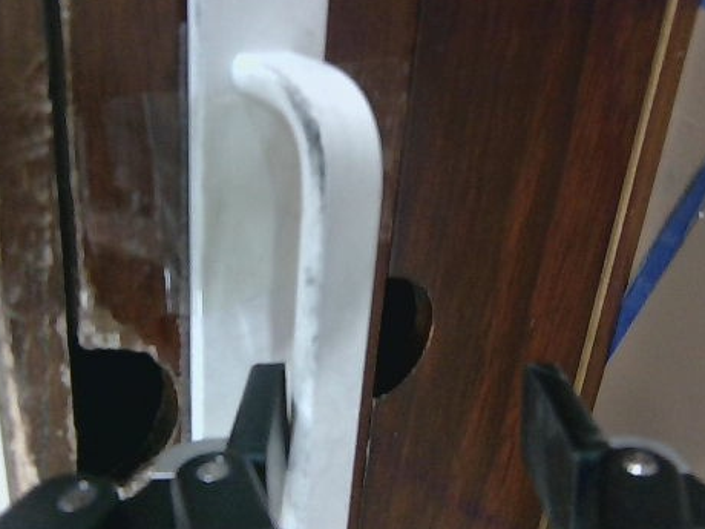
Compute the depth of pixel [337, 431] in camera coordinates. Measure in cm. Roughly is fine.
14 cm from the camera.
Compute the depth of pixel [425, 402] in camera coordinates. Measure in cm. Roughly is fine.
22 cm from the camera.
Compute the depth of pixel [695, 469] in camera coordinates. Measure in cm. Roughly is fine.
25 cm from the camera.
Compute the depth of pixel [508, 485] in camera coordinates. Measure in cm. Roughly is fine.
26 cm from the camera.
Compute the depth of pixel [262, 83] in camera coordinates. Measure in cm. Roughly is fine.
12 cm from the camera.
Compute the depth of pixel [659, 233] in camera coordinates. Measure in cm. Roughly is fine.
24 cm from the camera.
